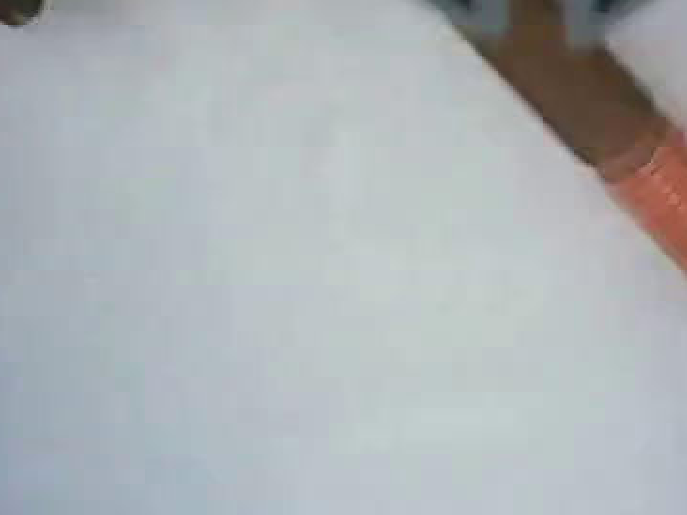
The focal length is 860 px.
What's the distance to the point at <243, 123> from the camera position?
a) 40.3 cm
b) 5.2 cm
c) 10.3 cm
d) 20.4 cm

d

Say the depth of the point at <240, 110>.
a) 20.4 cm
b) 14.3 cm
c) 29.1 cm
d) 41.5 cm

a

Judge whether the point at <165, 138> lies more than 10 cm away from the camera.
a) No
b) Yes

b

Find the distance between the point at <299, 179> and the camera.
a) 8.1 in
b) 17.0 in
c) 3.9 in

a

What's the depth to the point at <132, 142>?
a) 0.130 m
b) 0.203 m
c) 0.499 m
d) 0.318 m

b

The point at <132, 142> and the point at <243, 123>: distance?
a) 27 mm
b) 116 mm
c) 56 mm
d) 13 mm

a

